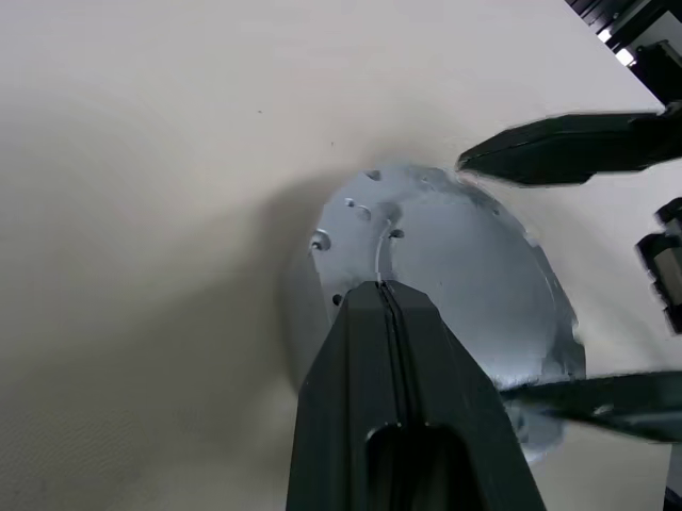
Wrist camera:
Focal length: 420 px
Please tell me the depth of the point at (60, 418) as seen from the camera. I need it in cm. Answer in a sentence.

The z-distance from the camera to the point at (60, 418) is 9.0 centimeters.

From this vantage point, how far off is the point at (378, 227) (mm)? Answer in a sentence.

Along the camera's viewing axis, the point at (378, 227) is 118 millimeters out.

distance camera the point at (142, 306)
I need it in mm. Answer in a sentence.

The camera is separated from the point at (142, 306) by 107 millimeters.

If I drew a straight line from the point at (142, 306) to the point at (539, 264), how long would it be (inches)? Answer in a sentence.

A straight line from the point at (142, 306) to the point at (539, 264) would be 4.7 inches long.

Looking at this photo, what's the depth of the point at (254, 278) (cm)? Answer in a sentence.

Measured from the camera, the point at (254, 278) is 12.6 centimeters away.

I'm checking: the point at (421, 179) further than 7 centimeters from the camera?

yes

